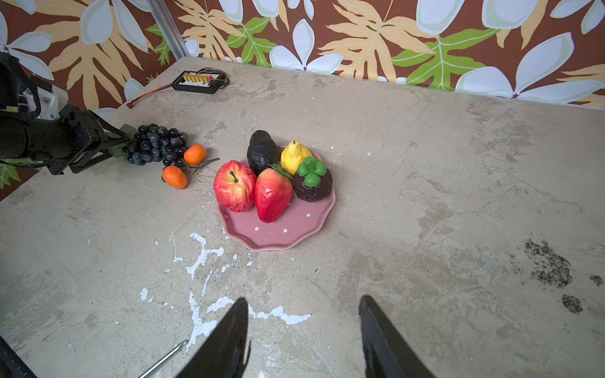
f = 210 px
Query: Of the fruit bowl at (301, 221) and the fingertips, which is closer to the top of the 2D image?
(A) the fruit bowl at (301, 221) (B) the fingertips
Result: A
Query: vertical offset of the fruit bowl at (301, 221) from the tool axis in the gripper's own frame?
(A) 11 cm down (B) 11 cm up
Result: A
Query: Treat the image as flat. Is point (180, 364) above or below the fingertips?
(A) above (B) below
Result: B
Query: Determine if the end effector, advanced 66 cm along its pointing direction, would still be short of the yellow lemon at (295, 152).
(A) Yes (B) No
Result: B
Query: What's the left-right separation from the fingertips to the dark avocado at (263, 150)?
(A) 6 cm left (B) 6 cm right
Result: A
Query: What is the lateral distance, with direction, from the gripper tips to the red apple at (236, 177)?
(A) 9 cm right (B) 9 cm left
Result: B
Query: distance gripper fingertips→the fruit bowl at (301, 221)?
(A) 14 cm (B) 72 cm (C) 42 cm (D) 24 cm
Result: D
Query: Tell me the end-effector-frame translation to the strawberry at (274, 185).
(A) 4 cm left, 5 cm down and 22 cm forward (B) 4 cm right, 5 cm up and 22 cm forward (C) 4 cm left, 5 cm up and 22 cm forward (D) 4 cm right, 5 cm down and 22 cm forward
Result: A
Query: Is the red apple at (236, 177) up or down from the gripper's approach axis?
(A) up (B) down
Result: B
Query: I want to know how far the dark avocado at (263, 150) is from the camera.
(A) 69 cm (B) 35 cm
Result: B
